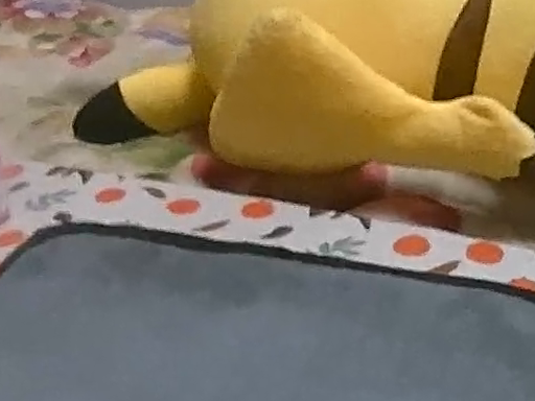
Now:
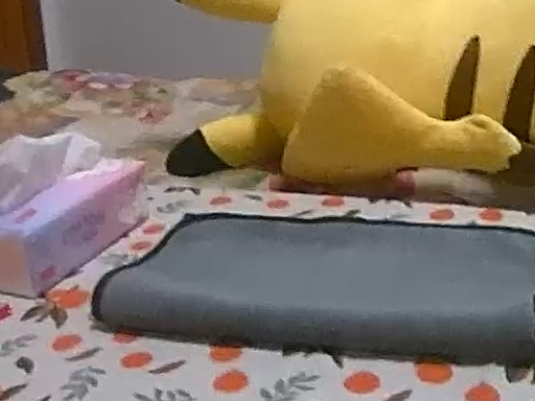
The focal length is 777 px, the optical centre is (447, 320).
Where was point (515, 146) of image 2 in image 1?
[531, 146]
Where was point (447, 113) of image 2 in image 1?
[437, 90]
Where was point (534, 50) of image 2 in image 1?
out of view
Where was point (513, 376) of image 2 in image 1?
out of view
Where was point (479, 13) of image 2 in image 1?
out of view
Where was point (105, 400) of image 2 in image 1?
out of view
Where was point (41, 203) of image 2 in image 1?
out of view
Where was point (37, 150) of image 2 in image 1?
out of view
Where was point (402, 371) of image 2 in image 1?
out of view
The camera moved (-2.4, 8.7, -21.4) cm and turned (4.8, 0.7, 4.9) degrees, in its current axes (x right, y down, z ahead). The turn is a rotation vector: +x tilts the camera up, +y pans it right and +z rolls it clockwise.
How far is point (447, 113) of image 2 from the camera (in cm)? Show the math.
Match in image 1: (437, 90)
Lens distortion: too large to triangulate
Estimated depth ≈ 72.3 cm
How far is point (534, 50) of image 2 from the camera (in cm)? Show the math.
Match in image 1: out of view, so can't triangulate
Estimated depth ≈ 68.3 cm
